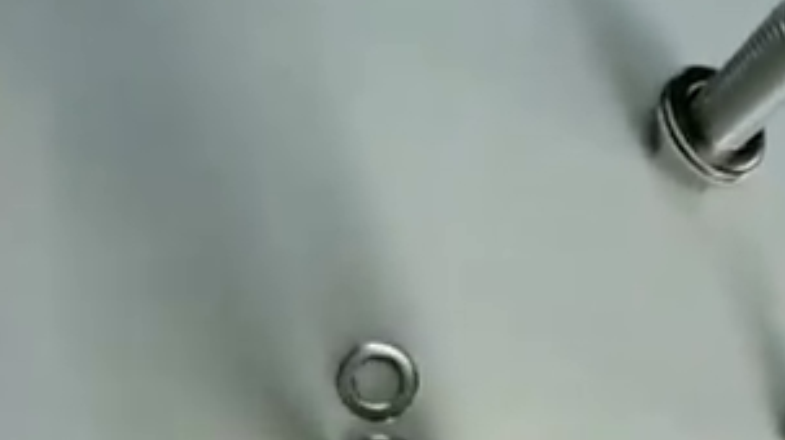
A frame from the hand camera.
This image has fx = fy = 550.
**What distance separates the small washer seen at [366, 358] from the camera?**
0.134 m

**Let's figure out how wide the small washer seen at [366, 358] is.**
0.020 m

